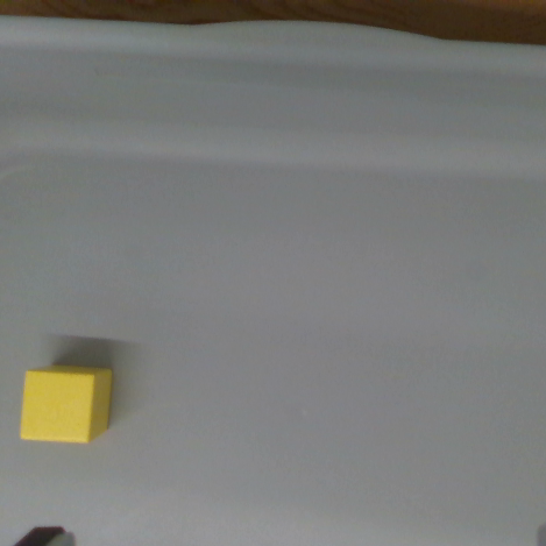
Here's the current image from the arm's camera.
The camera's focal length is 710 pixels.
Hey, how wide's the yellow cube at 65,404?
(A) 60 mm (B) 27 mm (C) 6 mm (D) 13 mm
A
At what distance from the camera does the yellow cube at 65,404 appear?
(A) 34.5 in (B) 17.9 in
B
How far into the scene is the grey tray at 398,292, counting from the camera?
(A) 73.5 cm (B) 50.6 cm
B
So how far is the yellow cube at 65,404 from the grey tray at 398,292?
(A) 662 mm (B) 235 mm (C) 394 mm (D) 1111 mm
B
